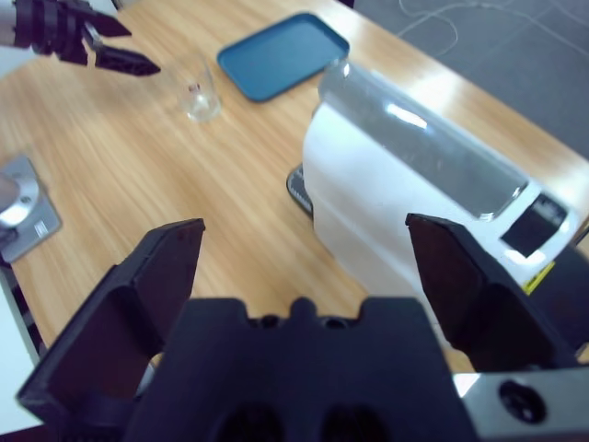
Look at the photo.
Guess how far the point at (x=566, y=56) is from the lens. 1.516 m
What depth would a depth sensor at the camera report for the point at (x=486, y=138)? 0.449 m
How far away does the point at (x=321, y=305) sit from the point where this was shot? 0.365 m
